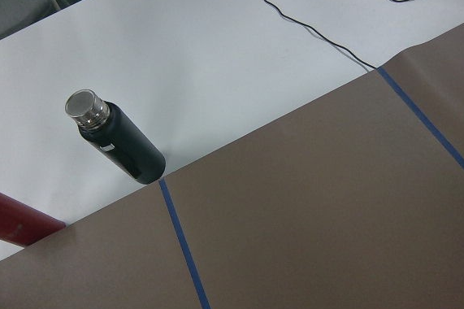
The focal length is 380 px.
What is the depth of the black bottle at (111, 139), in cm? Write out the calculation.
Physical size ≈ 6.6 cm
Edges: (100, 151), (130, 121)
Size in the image = sqrt((130 - 100)^2 + (151 - 121)^2) = 42 px
Depth = focal length * physical size / size in the image = 380 * 6.6 / 42 = 59.7 cm
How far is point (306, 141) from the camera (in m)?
0.58
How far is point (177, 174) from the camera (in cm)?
59.8
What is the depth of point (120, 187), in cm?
71.9
